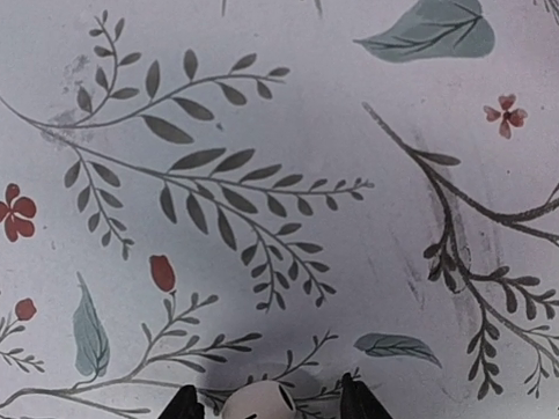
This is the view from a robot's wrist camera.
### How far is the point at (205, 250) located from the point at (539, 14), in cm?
roughly 10 cm

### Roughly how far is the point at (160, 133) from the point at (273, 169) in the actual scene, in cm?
roughly 3 cm

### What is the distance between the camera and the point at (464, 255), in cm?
roughly 9 cm

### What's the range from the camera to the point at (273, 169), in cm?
roughly 9 cm

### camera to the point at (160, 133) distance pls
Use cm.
roughly 9 cm

